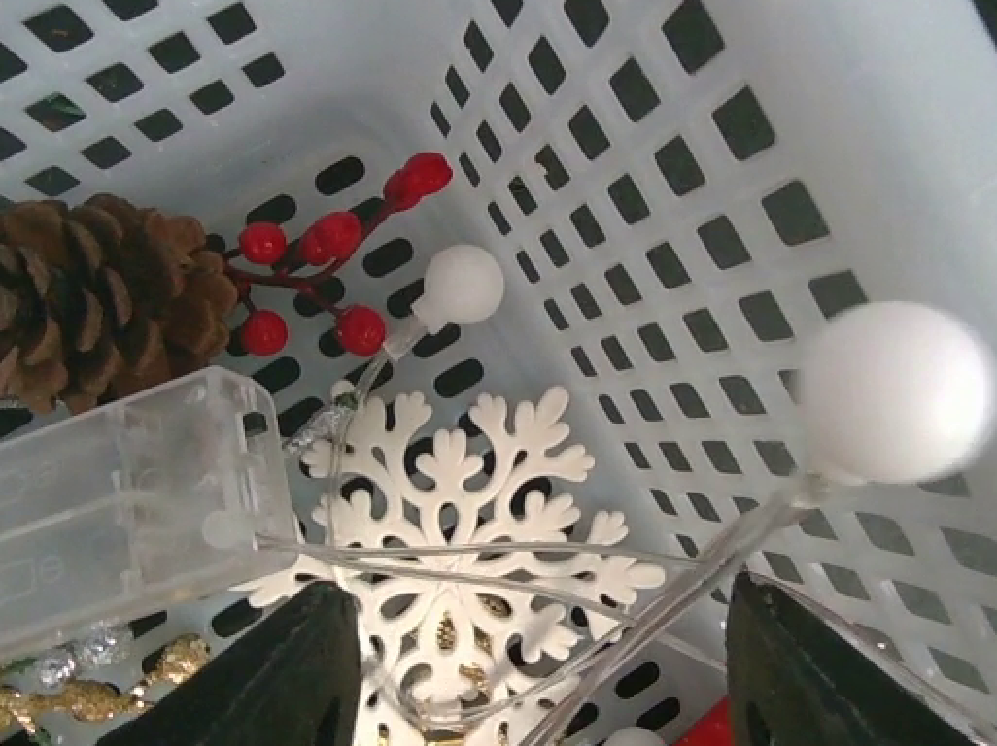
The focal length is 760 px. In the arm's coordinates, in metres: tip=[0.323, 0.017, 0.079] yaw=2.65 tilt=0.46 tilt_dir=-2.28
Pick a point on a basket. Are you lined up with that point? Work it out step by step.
Basket: at (727, 117)
Going straight down, the gripper lands at: (517, 521)
Error right in the image ≈ 0.016 m
Error up in the image ≈ 0.057 m
Image right, in the arm's axes = (cos(yaw), sin(yaw)) = (cos(2.65), sin(2.65)) = (-0.882, 0.472)
Image up, in the arm's axes = (-sin(yaw), cos(yaw)) = (-0.472, -0.882)
Move = error right × image right + error up × image up = 0.016 × (-0.882, 0.472) + 0.057 × (-0.472, -0.882) = (-0.041, -0.043) m
Target = tip + move = (0.323, 0.017) + (-0.041, -0.043) = (0.282, -0.026) m
Length of the move = √((-0.041)² + (-0.043)²) = 0.059 m
Lined up (within 0.02 m)? 0.059 ≥ 0.02, so no
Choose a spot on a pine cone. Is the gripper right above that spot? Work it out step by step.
Pine cone: at (84, 305)
Going straight down, the gripper lands at: (517, 521)
Error right in the image ≈ -0.069 m
Error up in the image ≈ 0.040 m
Image right, in the arm's axes = (cos(yaw), sin(yaw)) = (cos(2.65), sin(2.65)) = (-0.882, 0.472)
Image up, in the arm's axes = (-sin(yaw), cos(yaw)) = (-0.472, -0.882)
Move = error right × image right + error up × image up = -0.069 × (-0.882, 0.472) + 0.040 × (-0.472, -0.882) = (0.042, -0.068) m
Target = tip + move = (0.323, 0.017) + (0.042, -0.068) = (0.365, -0.051) m
Length of the move = √(0.042² + (-0.068)²) = 0.080 m
Lined up (within 0.02 m)? 0.080 ≥ 0.02, so no
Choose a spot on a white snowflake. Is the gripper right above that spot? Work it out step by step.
White snowflake: at (444, 638)
Going straight down, the gripper lands at: (517, 521)
Error right in the image ≈ -0.015 m
Error up in the image ≈ -0.024 m
Image right, in the arm's axes = (cos(yaw), sin(yaw)) = (cos(2.65), sin(2.65)) = (-0.882, 0.472)
Image up, in the arm's axes = (-sin(yaw), cos(yaw)) = (-0.472, -0.882)
Move = error right × image right + error up × image up = -0.015 × (-0.882, 0.472) + (-0.024) × (-0.472, -0.882) = (0.025, 0.014) m
Target = tip + move = (0.323, 0.017) + (0.025, 0.014) = (0.348, 0.031) m
Length of the move = √(0.025² + 0.014²) = 0.029 m
Lined up (within 0.02 m)? 0.029 ≥ 0.02, so no
